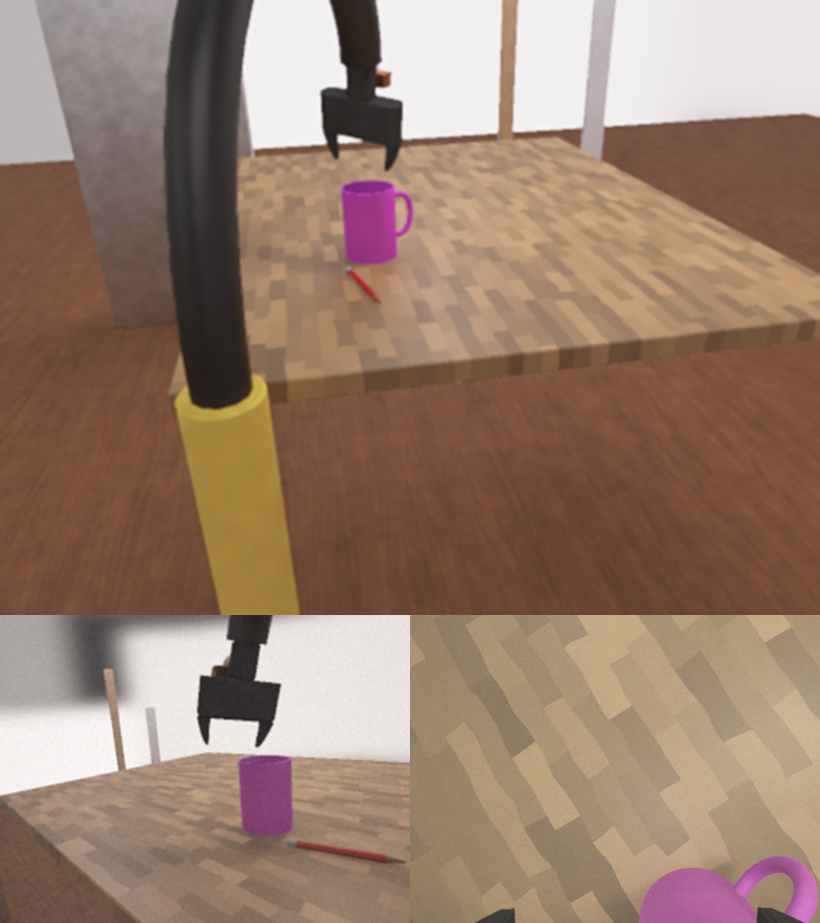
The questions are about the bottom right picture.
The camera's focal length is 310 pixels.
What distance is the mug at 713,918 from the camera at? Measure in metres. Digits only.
0.140
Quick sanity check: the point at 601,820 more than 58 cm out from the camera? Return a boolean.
false
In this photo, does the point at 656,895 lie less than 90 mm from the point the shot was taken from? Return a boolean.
false
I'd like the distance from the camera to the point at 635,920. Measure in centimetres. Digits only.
23.6
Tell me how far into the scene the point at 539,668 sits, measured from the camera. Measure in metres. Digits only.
0.260
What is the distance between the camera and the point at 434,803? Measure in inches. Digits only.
10.4
